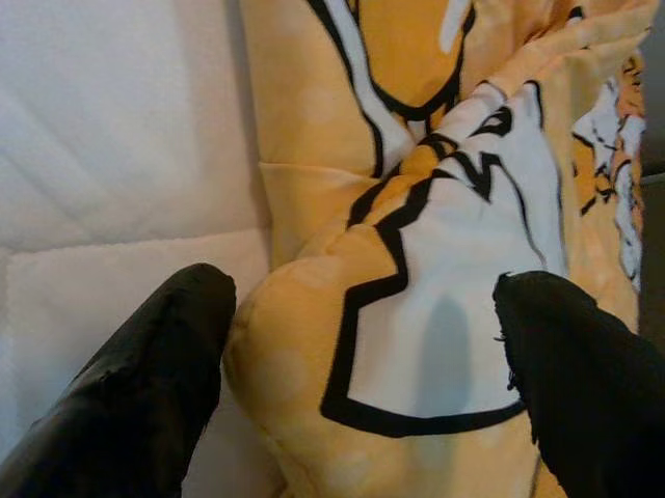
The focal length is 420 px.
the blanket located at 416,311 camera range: 4.6 in
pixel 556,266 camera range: 8.1 in
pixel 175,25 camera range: 5.3 in
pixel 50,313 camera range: 4.6 in
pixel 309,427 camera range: 3.8 in
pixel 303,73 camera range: 5.3 in
